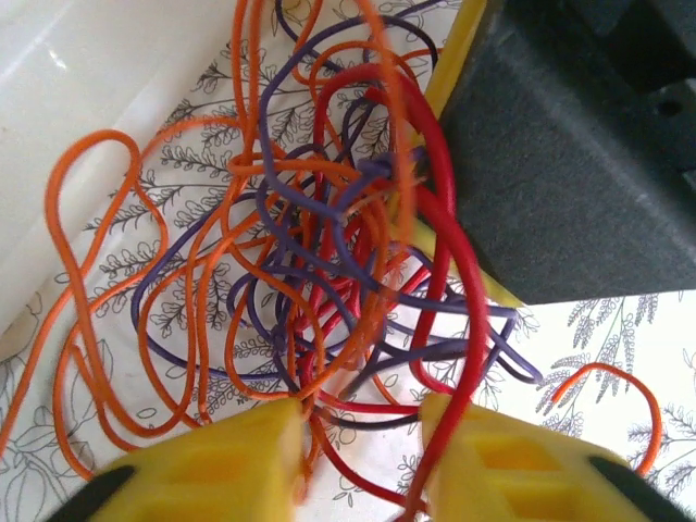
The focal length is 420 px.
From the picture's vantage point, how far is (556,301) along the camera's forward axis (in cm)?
8.3

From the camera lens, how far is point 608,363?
0.15m

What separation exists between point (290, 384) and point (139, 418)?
0.130ft

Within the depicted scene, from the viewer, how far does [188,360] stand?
0.11m

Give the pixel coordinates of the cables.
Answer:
(326, 239)

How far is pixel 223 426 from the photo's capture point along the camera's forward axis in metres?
0.08

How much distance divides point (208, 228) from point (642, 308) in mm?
158

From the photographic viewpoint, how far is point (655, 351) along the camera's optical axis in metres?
0.16

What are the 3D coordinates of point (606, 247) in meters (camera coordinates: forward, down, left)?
(0.069, -0.002, -0.042)

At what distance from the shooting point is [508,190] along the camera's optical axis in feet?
0.22

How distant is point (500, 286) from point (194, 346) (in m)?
0.08

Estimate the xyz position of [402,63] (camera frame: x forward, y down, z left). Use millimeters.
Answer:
(136, -64, -17)

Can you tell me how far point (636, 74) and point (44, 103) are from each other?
128 mm

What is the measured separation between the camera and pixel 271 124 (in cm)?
12.5

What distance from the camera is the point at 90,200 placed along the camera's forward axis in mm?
109
